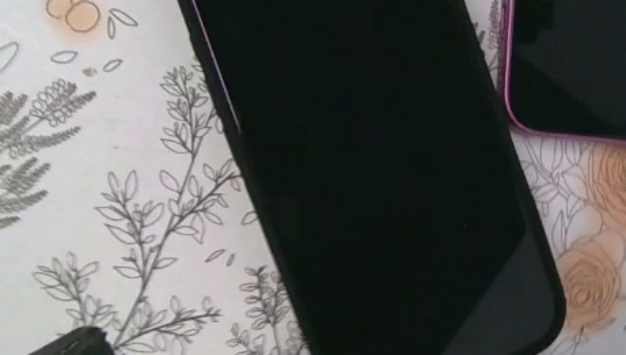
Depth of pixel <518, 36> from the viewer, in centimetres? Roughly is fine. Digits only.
17
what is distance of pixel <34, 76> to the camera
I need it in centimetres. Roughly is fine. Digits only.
16
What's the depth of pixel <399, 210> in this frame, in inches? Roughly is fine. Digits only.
7
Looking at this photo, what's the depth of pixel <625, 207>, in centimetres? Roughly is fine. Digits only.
18
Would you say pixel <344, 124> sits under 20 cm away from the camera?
Yes
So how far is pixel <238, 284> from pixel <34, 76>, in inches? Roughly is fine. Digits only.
3
